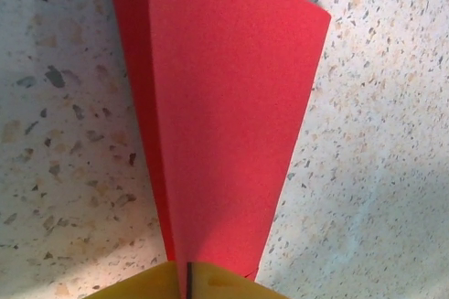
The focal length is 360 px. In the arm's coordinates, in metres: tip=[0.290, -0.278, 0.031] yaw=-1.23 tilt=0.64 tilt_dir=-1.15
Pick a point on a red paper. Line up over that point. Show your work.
Red paper: pixel (222, 45)
Where the gripper would land: (147, 238)
Offset right in the picture: about 0.025 m
Offset up in the picture: about 0.056 m
Picture right, in the arm's axes = (cos(yaw), sin(yaw)) = (cos(-1.23), sin(-1.23)) = (0.334, -0.942)
Picture up, in the arm's axes = (-sin(yaw), cos(yaw)) = (0.942, 0.334)
Move = offset right * picture right + offset up * picture up = 0.025 * (0.334, -0.942) + 0.056 * (0.942, 0.334) = (0.061, -0.005) m
Target = tip + move = (0.290, -0.278) + (0.061, -0.005) = (0.351, -0.283) m
Length of the move = sqrt(0.061^2 + (-0.005)^2) = 0.061 m
Lined up to begin with (within 0.02 m)? 0.061 >= 0.02, so no
